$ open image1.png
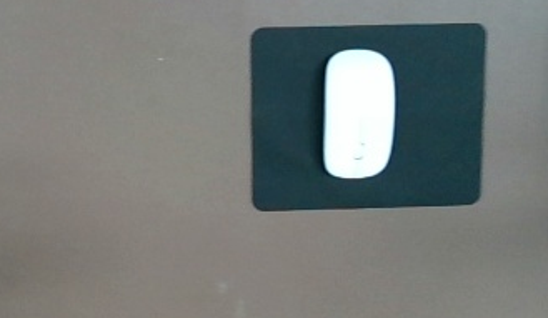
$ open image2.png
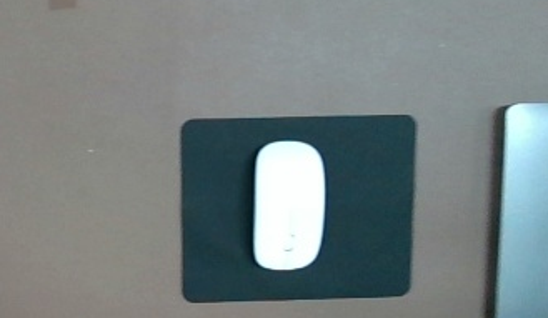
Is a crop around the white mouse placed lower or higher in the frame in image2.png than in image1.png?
Lower
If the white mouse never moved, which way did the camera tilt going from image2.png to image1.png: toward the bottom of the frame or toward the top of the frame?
Toward the bottom of the frame
